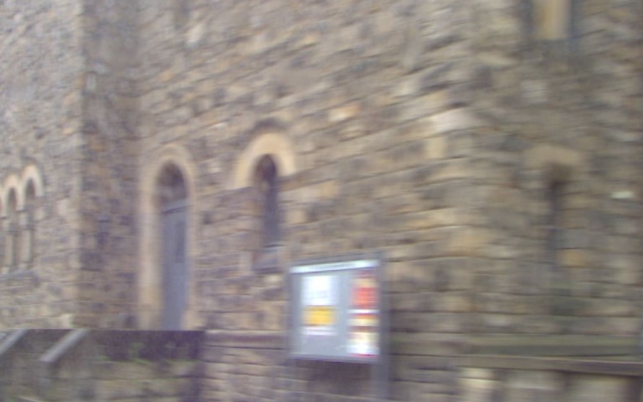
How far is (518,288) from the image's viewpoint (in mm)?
7562

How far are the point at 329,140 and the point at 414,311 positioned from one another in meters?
2.25

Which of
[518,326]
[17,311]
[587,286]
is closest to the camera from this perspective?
[518,326]

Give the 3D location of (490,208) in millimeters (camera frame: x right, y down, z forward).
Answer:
(1587, 86, 7502)

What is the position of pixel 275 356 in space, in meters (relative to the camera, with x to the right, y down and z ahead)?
(-0.55, 1.79, 8.97)

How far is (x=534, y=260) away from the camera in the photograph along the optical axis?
25.8 ft

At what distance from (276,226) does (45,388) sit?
11.9 feet

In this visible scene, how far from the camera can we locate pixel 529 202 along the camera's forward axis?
7.87 m

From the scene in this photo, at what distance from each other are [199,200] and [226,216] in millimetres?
805

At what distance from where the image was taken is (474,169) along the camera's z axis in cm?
739

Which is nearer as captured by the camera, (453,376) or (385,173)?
(453,376)

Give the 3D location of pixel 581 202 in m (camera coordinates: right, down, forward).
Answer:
(2.75, 0.04, 8.53)

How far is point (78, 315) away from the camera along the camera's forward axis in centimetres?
1135

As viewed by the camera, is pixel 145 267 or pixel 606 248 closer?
pixel 606 248

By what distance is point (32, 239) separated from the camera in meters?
13.7

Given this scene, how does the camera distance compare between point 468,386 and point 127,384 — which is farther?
point 127,384

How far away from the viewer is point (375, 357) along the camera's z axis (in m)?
7.29

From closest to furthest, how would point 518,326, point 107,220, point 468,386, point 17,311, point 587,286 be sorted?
point 468,386
point 518,326
point 587,286
point 107,220
point 17,311

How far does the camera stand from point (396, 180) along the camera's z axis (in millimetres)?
7883

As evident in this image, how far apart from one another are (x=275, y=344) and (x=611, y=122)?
176 inches

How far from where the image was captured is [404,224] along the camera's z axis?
25.3 feet

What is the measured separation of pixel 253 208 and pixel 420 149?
2893 millimetres

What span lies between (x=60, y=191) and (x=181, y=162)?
7.88ft
